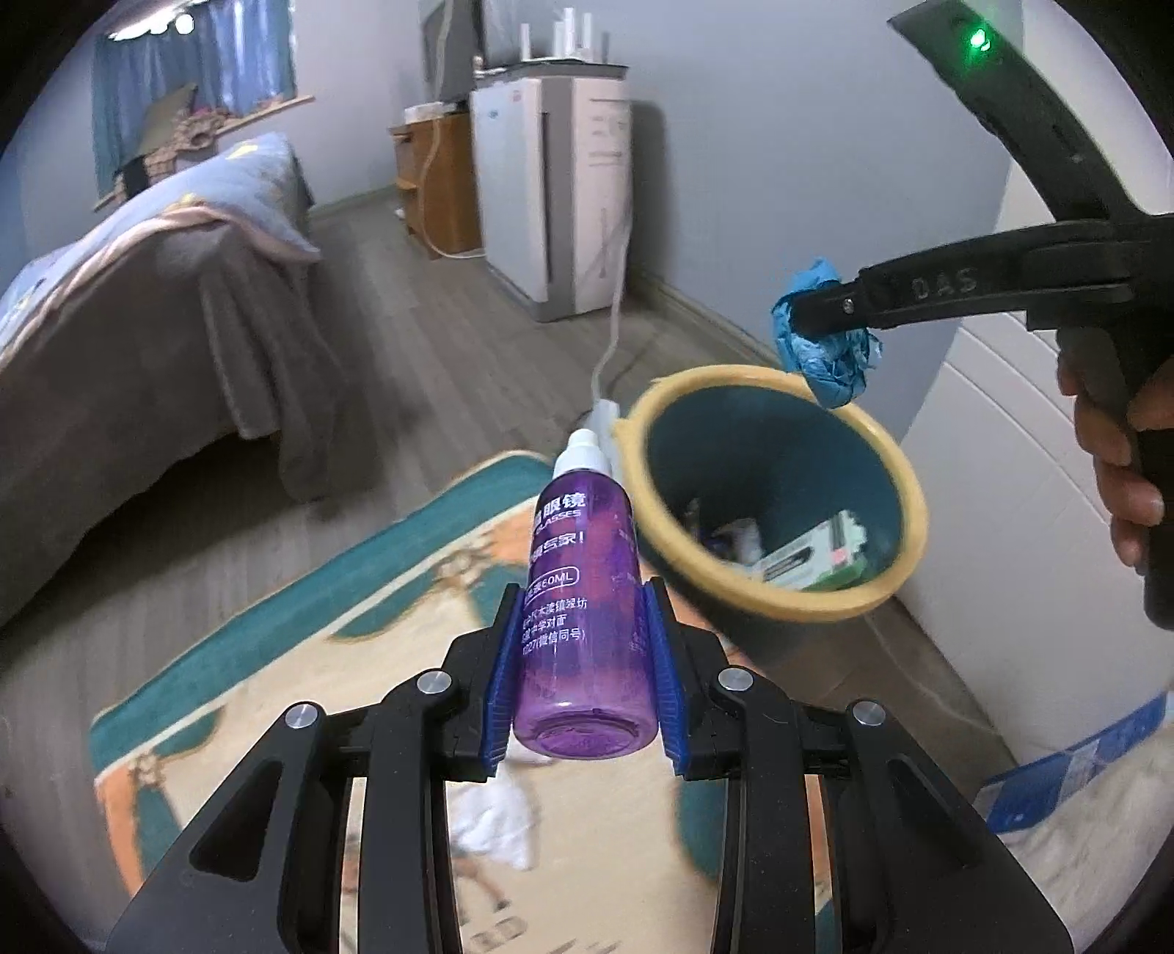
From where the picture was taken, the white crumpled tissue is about 19 centimeters away.
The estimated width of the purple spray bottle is 3 centimeters.
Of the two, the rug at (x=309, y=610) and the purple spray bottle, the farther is the rug.
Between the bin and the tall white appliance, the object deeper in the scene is the tall white appliance.
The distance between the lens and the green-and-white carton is 39 centimeters.
